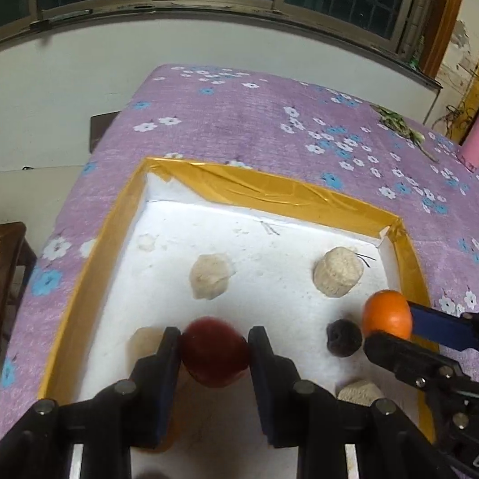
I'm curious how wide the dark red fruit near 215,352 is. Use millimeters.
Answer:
31
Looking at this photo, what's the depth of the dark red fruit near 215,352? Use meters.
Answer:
0.107
